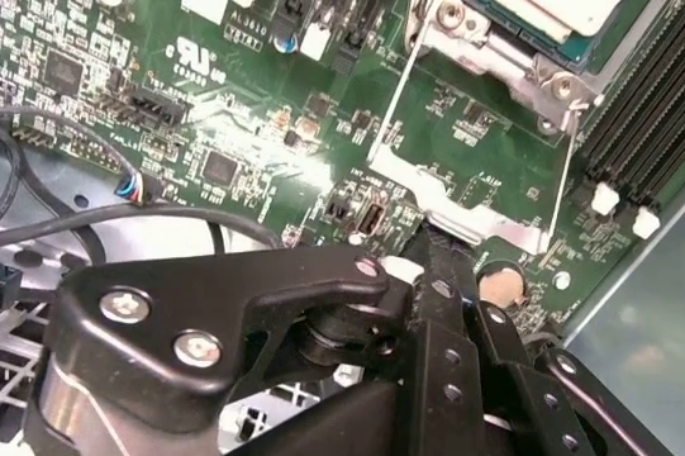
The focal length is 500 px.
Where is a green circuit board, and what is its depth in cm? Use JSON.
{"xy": [234, 160], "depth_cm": 18.8}
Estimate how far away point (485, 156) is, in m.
0.190
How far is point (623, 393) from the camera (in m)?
0.187
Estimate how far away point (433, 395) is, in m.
0.079
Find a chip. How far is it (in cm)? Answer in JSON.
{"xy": [63, 71], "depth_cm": 17.0}
